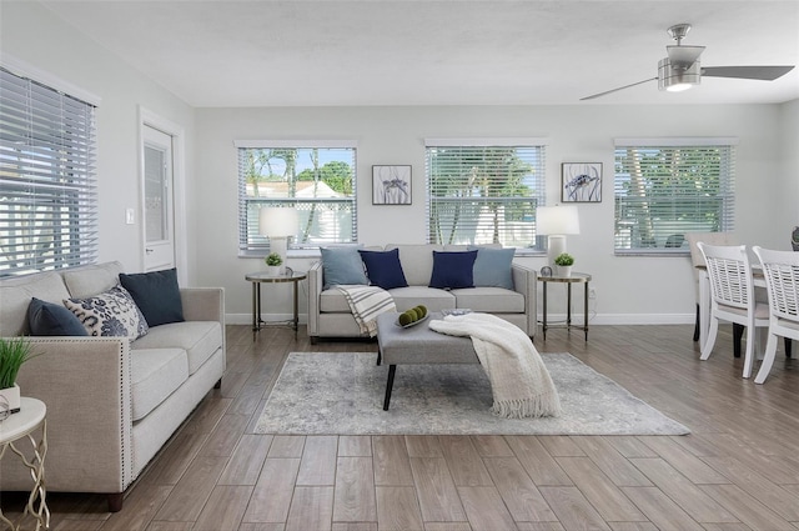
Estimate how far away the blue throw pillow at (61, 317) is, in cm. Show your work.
Opposite edges: (27, 330), (87, 331)
True size: about 25.3 cm
Size in the image = sqrt((87 - 27)^2 + (331 - 330)^2) = 60 px
Focal length: about 530 px
Distance from the camera = focal length * true size / size in the image = 530 * 25.3 / 60 = 223.5 cm
